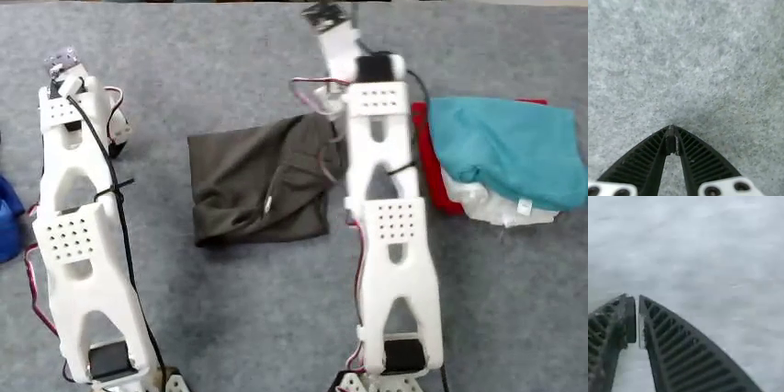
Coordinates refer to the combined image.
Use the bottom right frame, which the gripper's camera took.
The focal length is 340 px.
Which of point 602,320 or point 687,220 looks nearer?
point 602,320

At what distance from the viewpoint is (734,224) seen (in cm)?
16.5

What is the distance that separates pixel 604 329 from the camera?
114 millimetres

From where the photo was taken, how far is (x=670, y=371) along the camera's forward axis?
0.098 m

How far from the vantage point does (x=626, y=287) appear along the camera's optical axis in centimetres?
15.9

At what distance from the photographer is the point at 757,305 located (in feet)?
0.576

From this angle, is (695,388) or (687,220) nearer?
(695,388)

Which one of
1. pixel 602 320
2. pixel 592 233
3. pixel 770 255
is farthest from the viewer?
pixel 770 255

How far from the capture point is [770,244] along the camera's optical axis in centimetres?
17.1

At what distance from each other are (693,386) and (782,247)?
0.103m

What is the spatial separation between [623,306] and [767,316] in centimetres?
8.1

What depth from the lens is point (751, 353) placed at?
179 millimetres

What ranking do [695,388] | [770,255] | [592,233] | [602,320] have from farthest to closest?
[770,255], [592,233], [602,320], [695,388]

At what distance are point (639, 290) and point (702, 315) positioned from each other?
0.108 ft

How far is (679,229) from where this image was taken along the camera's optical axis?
160mm

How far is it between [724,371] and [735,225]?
0.288 feet

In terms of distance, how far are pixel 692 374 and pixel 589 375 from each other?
28mm

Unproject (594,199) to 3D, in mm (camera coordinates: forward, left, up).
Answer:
(149, 41, 42)

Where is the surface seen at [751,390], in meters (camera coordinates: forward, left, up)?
(0.091, -0.016, -0.024)

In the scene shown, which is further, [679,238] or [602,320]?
[679,238]

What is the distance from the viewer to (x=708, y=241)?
0.164 m

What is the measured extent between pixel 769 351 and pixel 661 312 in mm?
81

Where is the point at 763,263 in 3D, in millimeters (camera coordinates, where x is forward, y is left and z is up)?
(172, -38, 15)
